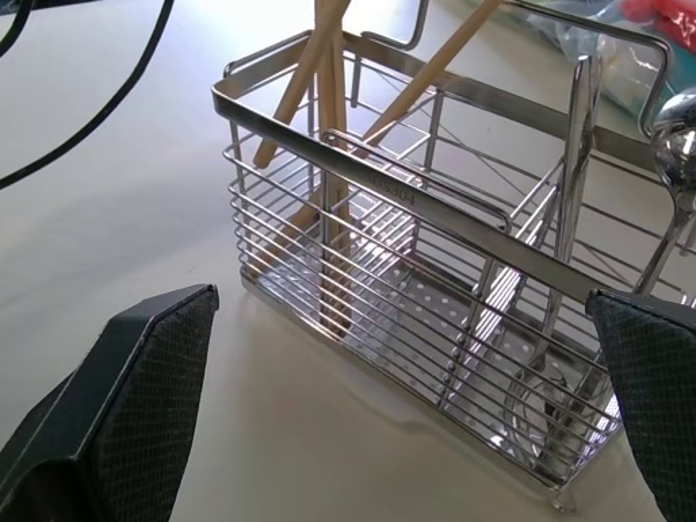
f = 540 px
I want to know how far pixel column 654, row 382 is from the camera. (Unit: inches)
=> 3 inches
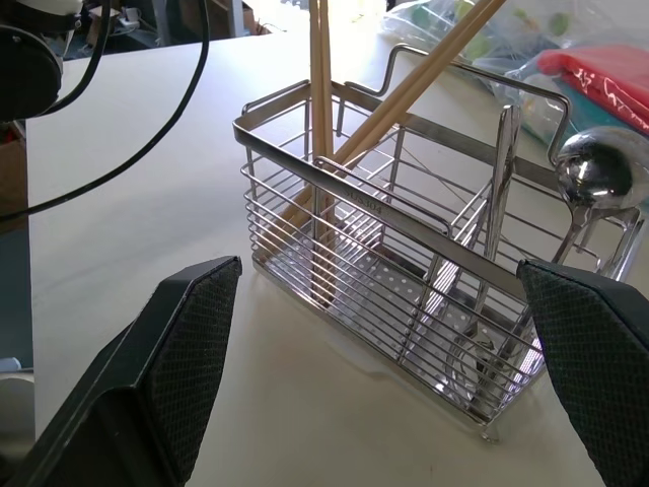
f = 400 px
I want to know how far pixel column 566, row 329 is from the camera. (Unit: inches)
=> 3 inches
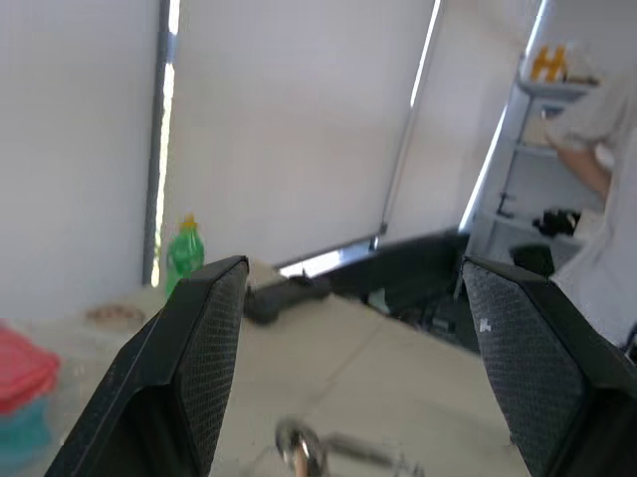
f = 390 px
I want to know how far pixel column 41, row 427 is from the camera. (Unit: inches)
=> 14 inches
